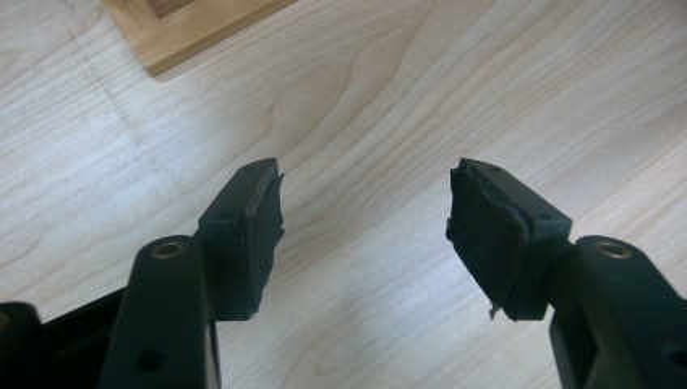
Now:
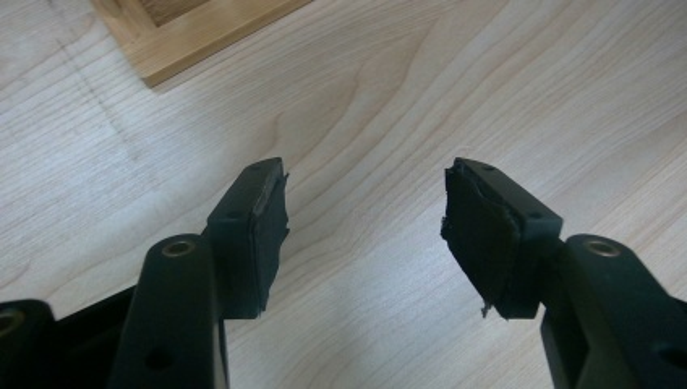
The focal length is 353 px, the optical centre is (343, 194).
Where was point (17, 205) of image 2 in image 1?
[29, 184]
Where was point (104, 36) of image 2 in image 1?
[111, 28]
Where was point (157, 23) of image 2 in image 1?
[160, 15]
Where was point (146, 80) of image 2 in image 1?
[149, 69]
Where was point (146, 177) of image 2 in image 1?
[148, 161]
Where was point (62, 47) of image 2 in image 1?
[72, 38]
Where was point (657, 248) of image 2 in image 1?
[647, 239]
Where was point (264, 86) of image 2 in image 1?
[261, 76]
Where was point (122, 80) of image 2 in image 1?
[127, 69]
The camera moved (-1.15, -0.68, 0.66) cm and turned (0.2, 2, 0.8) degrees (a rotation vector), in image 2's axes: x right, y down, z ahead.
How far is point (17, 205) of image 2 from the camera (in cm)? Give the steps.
Match in image 1: (29, 184)
Lens distortion: small
Corrected for the turn = (29, 184) rotated by (-0.2, -2, -0.8) degrees = (6, 190)
Disparity in y = 190 - 205 = -15 px
Pixels from centre = 190 - 194 = -4 px
Depth = (focal length * move down - pixels from centre * move ahead) / disparity = (353 * (-0.68) - (-4) * 0.66) / (-15) = (-240.04 - (-2.64)) / (-15) = -237.4 / (-15) = 15.8 cm
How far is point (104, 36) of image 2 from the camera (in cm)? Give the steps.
Match in image 1: (111, 28)
Lens distortion: small
Corrected for the turn = (111, 28) rotated by (-0.2, -2, -0.8) degrees = (91, 29)
Disparity in x = 91 - 104 = -13 px
Pixels from centre = 91 - 343 = -252 px
Depth = (focal length * move right - pixels from centre * move ahead) / disparity = (353 * (-1.15) - (-252) * 0.66) / (-13) = (-405.95 - (-166.32)) / (-13) = -239.63 / (-13) = 18.4 cm
